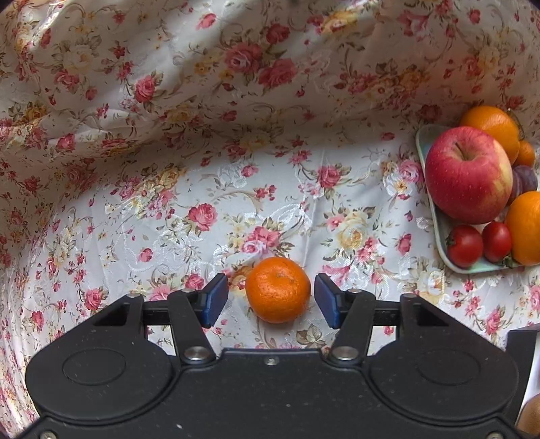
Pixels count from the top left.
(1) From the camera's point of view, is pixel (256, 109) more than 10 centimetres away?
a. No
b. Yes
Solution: b. Yes
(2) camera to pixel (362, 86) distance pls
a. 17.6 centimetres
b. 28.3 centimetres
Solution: a. 17.6 centimetres
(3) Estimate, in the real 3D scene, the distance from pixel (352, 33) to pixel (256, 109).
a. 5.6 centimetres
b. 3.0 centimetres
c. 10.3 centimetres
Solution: c. 10.3 centimetres
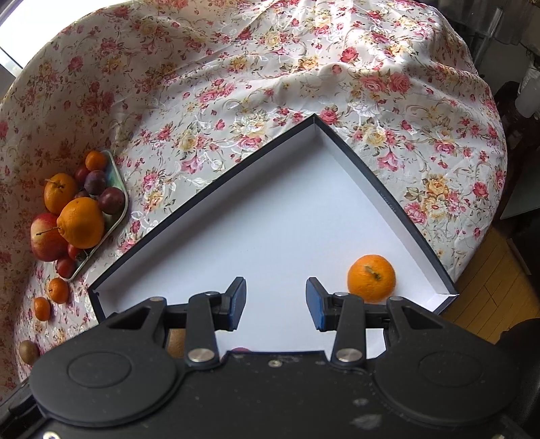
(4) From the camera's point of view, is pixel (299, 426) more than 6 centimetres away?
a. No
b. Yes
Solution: a. No
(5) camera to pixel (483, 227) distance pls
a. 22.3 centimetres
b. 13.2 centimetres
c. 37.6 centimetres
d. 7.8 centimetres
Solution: a. 22.3 centimetres
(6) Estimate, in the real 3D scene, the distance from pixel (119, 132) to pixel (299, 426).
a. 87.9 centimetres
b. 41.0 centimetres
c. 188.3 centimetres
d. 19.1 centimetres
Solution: b. 41.0 centimetres
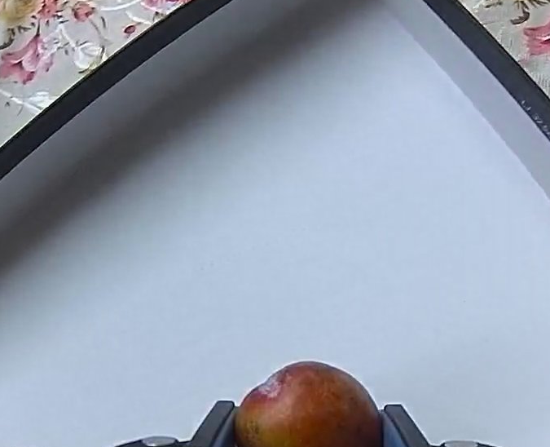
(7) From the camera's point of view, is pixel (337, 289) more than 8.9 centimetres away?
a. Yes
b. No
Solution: a. Yes
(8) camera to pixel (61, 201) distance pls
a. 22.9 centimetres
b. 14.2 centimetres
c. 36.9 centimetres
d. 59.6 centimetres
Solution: a. 22.9 centimetres
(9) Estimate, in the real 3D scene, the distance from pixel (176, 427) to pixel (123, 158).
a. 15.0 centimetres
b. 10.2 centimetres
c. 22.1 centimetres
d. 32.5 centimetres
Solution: b. 10.2 centimetres
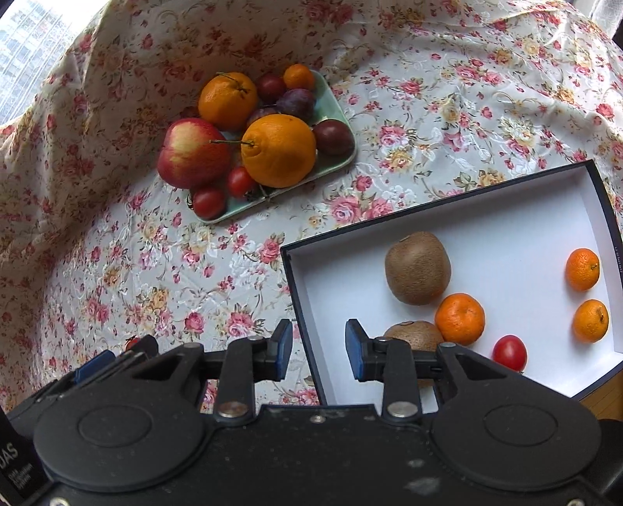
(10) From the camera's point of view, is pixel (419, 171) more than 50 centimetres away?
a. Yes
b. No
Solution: b. No
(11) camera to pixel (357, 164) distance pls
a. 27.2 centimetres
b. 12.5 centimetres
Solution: a. 27.2 centimetres
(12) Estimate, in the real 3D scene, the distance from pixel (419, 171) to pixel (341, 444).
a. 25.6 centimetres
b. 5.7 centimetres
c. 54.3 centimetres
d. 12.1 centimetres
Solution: a. 25.6 centimetres
